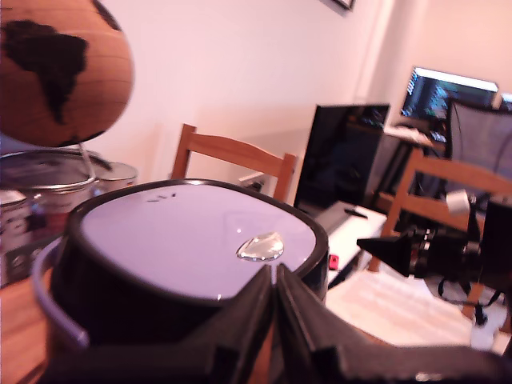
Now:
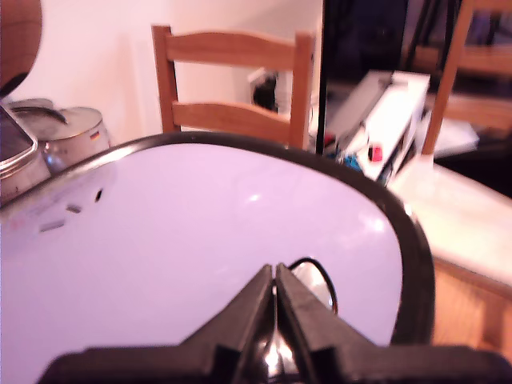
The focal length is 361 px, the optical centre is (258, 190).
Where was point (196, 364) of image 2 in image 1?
on the gripper
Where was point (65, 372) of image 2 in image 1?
on the gripper
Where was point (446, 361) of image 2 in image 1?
on the gripper
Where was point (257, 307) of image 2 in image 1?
on the gripper
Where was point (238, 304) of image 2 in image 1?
on the gripper
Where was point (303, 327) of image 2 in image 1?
on the gripper
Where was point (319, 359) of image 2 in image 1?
on the gripper
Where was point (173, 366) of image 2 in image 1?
on the gripper
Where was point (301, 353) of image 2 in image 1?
on the gripper
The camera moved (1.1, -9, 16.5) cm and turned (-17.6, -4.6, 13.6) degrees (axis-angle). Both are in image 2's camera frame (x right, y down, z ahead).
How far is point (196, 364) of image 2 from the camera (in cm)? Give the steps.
Match in image 1: it moves with the camera, so can't triangulate
Estimated depth ≈ 5.5 cm
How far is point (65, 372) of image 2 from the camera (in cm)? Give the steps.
Match in image 1: it moves with the camera, so can't triangulate
Estimated depth ≈ 5.4 cm
